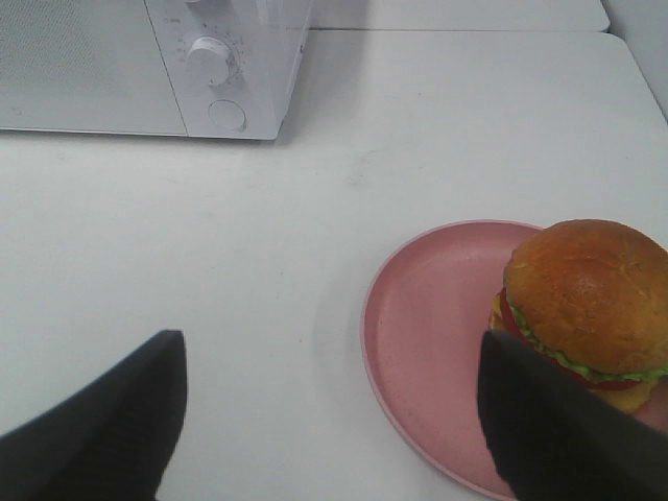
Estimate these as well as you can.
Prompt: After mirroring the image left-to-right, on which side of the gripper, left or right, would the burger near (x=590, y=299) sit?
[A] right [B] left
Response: B

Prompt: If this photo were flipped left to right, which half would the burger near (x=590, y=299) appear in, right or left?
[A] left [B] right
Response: A

